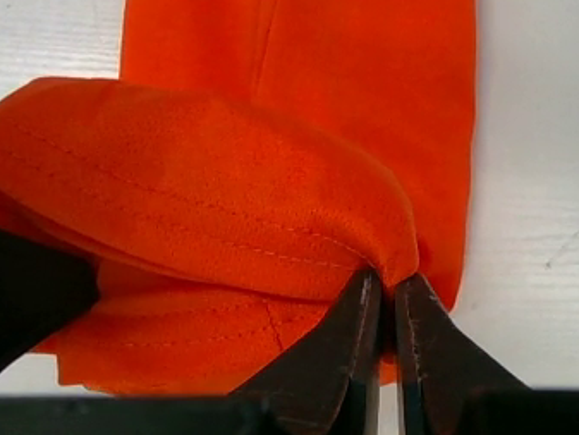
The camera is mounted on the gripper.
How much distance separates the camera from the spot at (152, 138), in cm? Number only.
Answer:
15.7
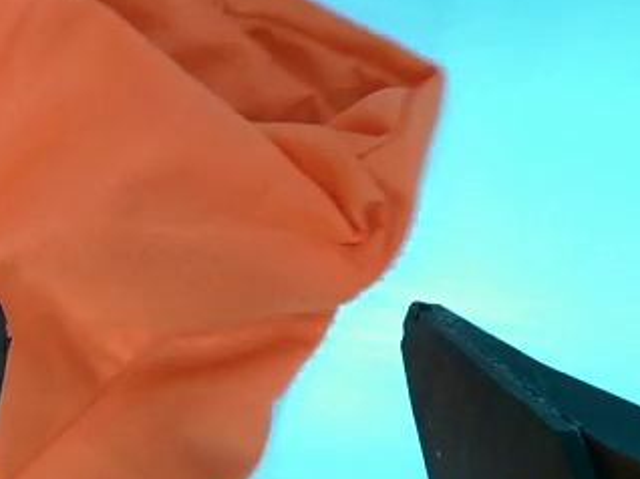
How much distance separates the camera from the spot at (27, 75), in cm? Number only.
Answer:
18.4
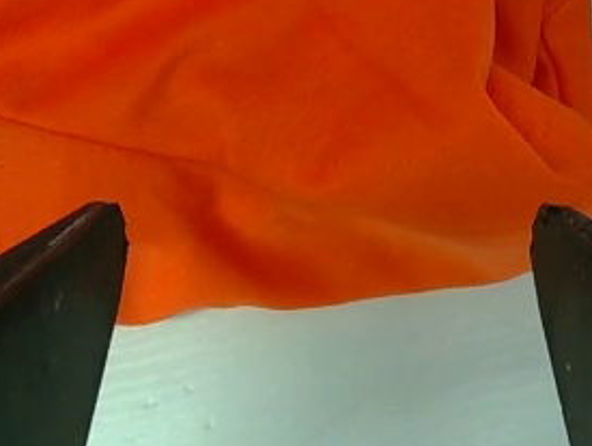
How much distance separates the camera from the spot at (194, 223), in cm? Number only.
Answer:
19.9
